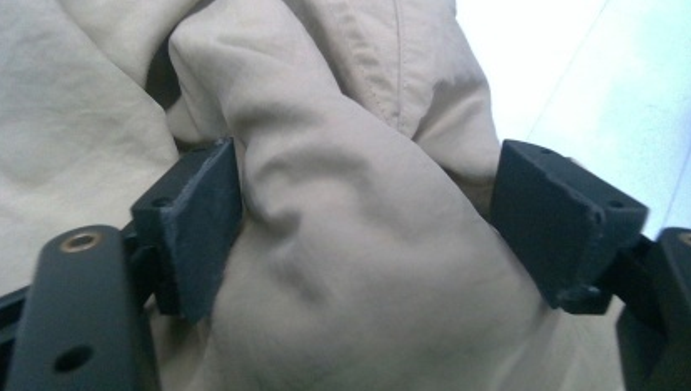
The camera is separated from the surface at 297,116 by 7.7 centimeters.
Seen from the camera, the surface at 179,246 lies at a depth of 6.4 centimeters.
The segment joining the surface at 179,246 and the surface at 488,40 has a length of 22.6 centimeters.
